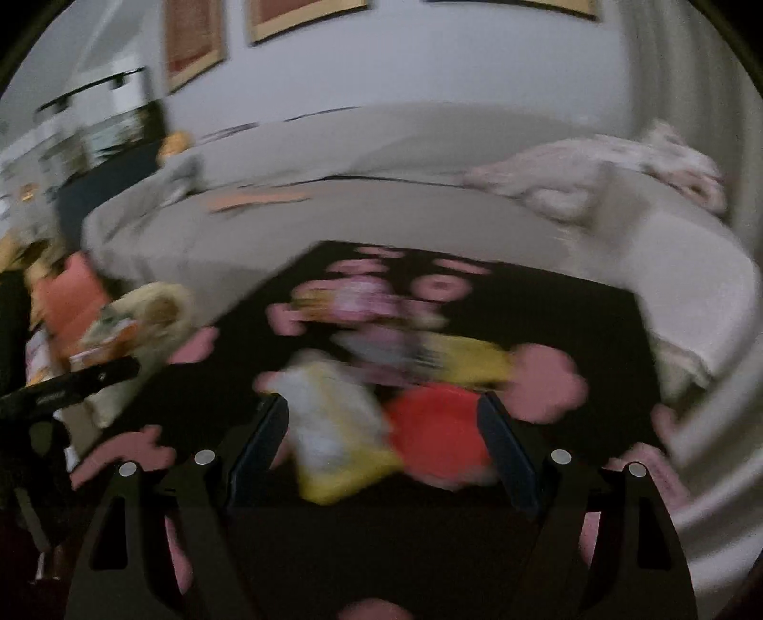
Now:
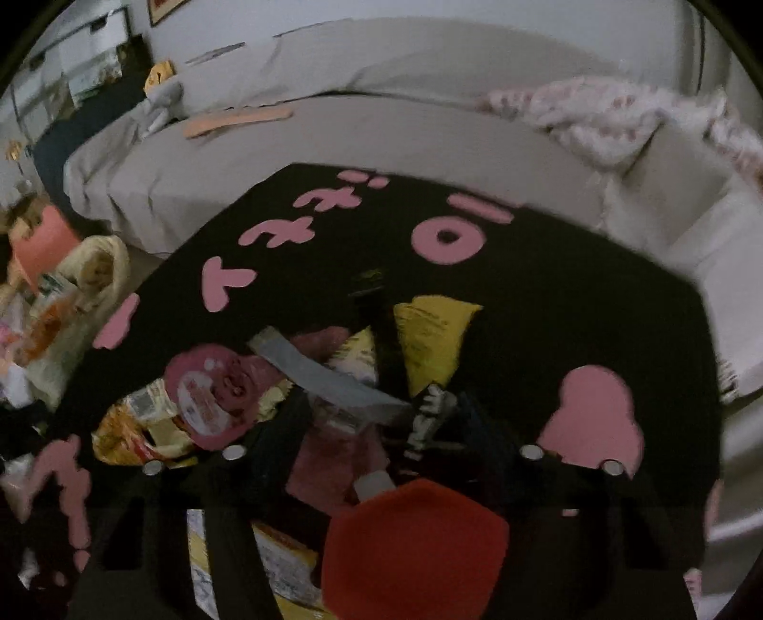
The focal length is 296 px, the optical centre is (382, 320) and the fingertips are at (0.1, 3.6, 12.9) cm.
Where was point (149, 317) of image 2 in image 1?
[228, 342]
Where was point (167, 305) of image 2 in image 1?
[243, 334]
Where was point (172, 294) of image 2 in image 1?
[244, 328]
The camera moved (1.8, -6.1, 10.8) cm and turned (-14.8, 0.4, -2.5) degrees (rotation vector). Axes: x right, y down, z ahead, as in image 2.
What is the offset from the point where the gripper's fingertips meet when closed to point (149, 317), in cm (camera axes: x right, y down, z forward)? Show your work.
Same point in image 1: (228, 342)
Lens distortion: too large to triangulate
Estimated depth ≈ 20.4 cm
Right of the camera ≈ -20.8 cm
Down from the camera ≈ -0.3 cm
Offset = (right, down, depth) - fingertips = (-20.8, -0.3, 20.4) - (0.1, 3.6, 12.9) = (-20.9, -3.9, 7.5) cm
Between the fingers? no
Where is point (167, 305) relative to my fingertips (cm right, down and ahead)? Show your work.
Same point in image 1: (243, 334)
Lens distortion: too large to triangulate
Estimated depth ≈ 20.9 cm
Right of the camera ≈ -18.9 cm
Down from the camera ≈ -1.3 cm
Offset = (right, down, depth) - fingertips = (-18.9, -1.3, 20.9) - (0.1, 3.6, 12.9) = (-19.0, -4.9, 8.0) cm
Between the fingers? no
